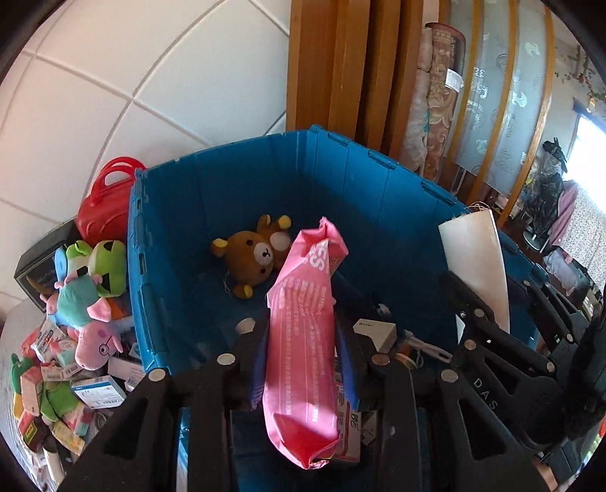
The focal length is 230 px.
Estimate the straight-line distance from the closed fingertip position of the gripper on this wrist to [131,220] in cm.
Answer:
22.8

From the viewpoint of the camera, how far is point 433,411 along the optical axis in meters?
0.054

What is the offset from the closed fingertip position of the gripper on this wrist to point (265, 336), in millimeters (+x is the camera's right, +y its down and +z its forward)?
(-15, -2, -39)

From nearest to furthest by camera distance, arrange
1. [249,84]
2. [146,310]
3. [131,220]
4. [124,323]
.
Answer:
[146,310] < [131,220] < [124,323] < [249,84]

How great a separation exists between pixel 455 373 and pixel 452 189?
1464 millimetres

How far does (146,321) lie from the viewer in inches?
5.13

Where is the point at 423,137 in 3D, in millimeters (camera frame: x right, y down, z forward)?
(499, -487, 771)

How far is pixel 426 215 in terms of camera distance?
312 millimetres

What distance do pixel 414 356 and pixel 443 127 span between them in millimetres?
935

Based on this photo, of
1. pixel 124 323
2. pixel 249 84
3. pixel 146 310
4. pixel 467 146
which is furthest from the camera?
pixel 467 146

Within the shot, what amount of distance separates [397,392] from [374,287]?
0.424 meters

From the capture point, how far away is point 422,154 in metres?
0.780

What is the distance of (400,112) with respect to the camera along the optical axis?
0.655m

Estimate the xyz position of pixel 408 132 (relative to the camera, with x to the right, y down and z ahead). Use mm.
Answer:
(412, -482, 741)

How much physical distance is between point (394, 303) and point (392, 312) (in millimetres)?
24

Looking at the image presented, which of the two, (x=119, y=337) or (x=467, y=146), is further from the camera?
(x=467, y=146)

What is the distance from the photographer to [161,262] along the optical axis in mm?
214

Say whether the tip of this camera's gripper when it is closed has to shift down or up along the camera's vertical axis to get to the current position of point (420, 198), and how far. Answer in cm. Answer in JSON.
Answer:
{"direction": "up", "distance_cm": 12.2}

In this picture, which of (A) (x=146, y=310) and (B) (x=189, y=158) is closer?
(A) (x=146, y=310)

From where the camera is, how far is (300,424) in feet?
0.243

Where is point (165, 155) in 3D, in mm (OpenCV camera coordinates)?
(-372, -275, 513)

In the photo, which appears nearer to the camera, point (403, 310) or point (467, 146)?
point (403, 310)

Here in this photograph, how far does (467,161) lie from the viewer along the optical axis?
920 mm

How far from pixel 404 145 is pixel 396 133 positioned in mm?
86

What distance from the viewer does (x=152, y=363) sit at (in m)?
0.113

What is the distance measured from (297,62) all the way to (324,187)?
1.136 feet

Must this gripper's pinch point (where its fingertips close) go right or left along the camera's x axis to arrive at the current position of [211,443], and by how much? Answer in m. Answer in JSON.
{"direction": "left", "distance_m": 0.022}
